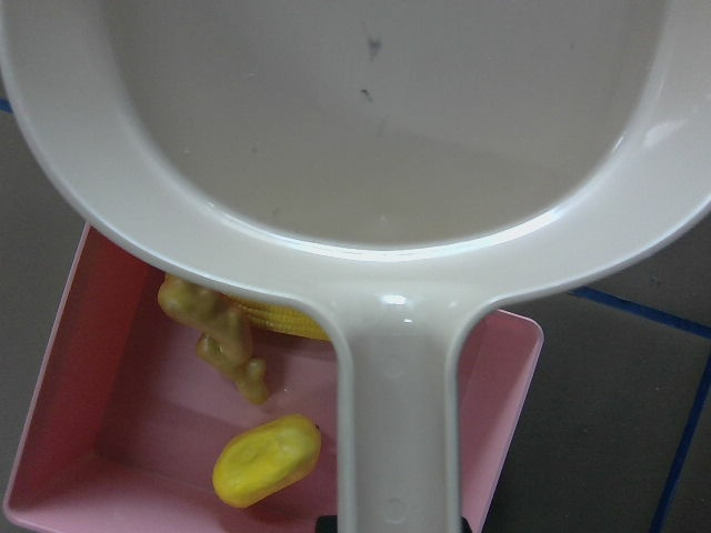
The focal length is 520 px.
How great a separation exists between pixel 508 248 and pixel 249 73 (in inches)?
4.20

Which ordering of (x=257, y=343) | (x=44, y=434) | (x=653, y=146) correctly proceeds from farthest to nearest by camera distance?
1. (x=257, y=343)
2. (x=44, y=434)
3. (x=653, y=146)

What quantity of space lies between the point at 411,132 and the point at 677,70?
3.61 inches

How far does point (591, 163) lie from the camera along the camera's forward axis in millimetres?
182

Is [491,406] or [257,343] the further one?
[257,343]

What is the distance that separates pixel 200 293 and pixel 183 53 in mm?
227

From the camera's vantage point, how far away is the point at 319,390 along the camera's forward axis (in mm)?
451

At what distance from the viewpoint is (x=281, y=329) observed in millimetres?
419

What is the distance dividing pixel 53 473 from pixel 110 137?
0.346 metres

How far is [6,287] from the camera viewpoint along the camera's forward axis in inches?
17.85

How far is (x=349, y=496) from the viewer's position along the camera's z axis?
120 mm

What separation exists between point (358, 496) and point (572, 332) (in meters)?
0.384

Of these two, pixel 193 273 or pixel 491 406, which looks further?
pixel 491 406

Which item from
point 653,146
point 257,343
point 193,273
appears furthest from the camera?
point 257,343

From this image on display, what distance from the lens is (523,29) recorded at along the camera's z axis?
0.176 meters

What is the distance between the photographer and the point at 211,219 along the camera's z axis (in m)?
0.173

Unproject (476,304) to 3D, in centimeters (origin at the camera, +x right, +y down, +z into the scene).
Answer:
(3.1, 0.9, 13.3)

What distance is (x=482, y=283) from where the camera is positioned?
145 mm

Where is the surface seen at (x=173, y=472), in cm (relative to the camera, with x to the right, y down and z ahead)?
(-16.0, 17.8, 45.3)

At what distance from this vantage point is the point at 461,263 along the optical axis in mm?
163

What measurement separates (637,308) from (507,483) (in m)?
0.192

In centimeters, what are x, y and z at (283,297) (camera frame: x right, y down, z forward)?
(-1.9, 0.7, 13.4)

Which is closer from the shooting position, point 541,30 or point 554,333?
point 541,30
